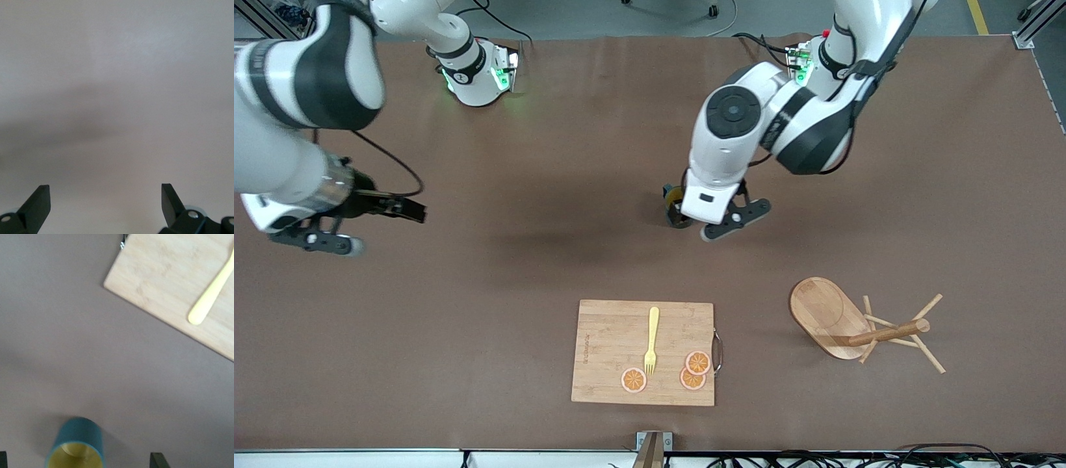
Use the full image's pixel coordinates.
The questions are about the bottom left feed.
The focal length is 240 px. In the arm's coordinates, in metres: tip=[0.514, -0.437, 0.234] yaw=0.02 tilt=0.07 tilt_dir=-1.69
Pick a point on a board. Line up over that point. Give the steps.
Board: at (216, 303)
Spot straight below the gripper: (89, 388)
Gap right in the picture ≈ 0.195 m
Gap up in the picture ≈ 0.131 m
Picture right, in the arm's axes = (cos(yaw), sin(yaw)) = (cos(0.02), sin(0.02)) = (1.000, 0.020)
Picture up, in the arm's axes = (-sin(yaw), cos(yaw)) = (-0.020, 1.000)
Move = gap right · picture right + gap up · picture up = 0.195 · (1.000, 0.020) + 0.131 · (-0.020, 1.000) = (0.192, 0.135) m
Goal = tip + move = (0.514, -0.437) + (0.192, 0.135) = (0.706, -0.302) m
Distance to move = √(0.192² + 0.135²) = 0.235 m
Lined up before moving (within 0.02 m)? 0.235 ≥ 0.02, so no
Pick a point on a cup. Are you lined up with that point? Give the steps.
Cup: at (75, 463)
Spot straight below the gripper: (89, 388)
Gap right in the picture ≈ -0.025 m
Gap up in the picture ≈ -0.125 m
Picture right, in the arm's axes = (cos(yaw), sin(yaw)) = (cos(0.02), sin(0.02)) = (1.000, 0.020)
Picture up, in the arm's axes = (-sin(yaw), cos(yaw)) = (-0.020, 1.000)
Move = gap right · picture right + gap up · picture up = -0.025 · (1.000, 0.020) + (-0.125) · (-0.020, 1.000) = (-0.023, -0.126) m
Goal = tip + move = (0.514, -0.437) + (-0.023, -0.126) = (0.491, -0.563) m
Distance to move = √((-0.023)² + (-0.126)²) = 0.128 m
Lined up (within 0.02 m)? 0.128 ≥ 0.02, so no
